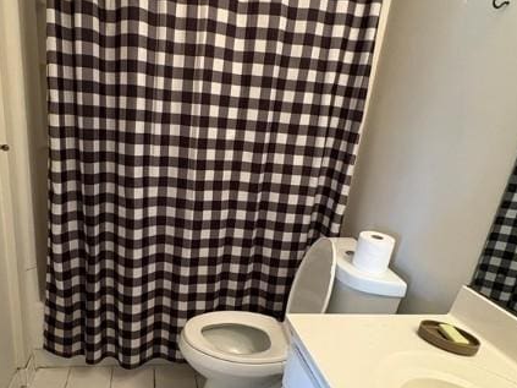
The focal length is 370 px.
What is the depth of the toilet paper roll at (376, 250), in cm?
129.9
